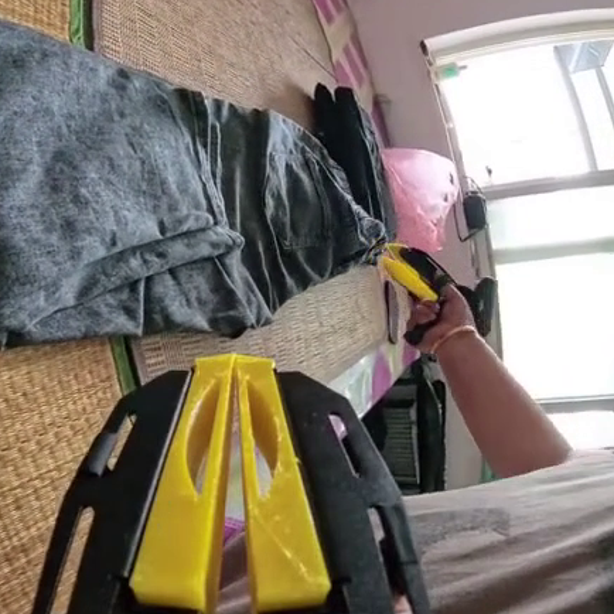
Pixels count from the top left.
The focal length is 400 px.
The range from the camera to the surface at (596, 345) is 1.43 meters.
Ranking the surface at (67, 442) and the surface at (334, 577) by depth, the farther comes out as the surface at (67, 442).
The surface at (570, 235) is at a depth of 1.43 meters.
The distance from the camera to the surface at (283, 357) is 0.53 meters.
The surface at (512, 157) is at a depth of 1.49 meters.
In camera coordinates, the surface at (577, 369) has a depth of 1.48 meters.
